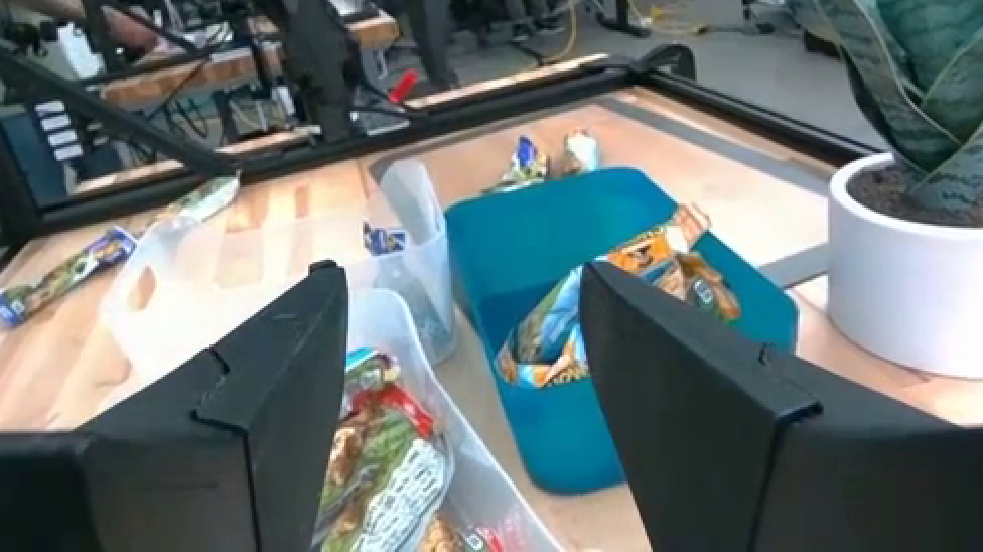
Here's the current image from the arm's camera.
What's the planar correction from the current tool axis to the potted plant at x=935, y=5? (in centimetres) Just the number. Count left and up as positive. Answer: [-20.2, 3.3]
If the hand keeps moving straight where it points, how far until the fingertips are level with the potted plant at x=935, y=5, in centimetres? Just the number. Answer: 18.1
